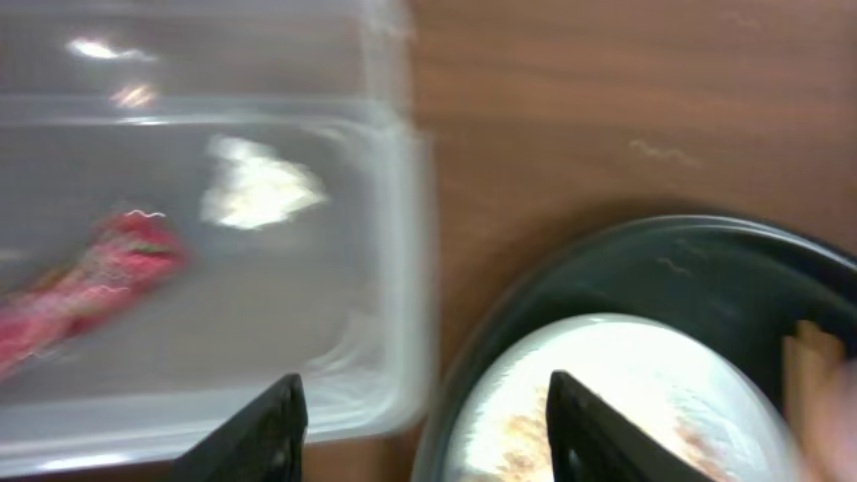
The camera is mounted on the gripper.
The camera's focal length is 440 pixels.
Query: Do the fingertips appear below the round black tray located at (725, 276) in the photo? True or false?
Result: True.
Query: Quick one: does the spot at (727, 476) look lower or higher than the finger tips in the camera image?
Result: Lower.
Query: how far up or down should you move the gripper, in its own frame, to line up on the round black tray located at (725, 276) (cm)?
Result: Down 6.6 cm.
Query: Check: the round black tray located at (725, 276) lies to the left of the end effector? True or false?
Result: False.
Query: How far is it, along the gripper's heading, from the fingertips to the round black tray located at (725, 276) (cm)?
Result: 16.3 cm.
